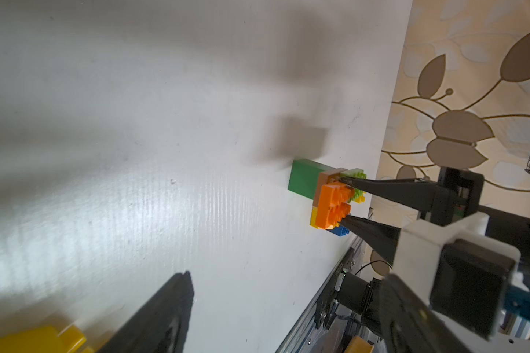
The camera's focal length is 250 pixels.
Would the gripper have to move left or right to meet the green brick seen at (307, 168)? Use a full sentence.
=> The green brick seen at (307, 168) is positioned to the gripper's right.
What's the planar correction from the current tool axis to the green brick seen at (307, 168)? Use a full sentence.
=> Aligning the claw with the green brick seen at (307, 168) in the tool frame takes 2.3 cm right and 4.9 cm down.
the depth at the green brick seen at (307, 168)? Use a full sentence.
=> The green brick seen at (307, 168) has a depth from the camera of 26.0 cm.
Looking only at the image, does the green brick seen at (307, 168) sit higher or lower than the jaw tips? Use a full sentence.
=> The green brick seen at (307, 168) is higher in the image.
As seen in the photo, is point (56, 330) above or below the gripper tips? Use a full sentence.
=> Point (56, 330) appears below the gripper tips in the photo.
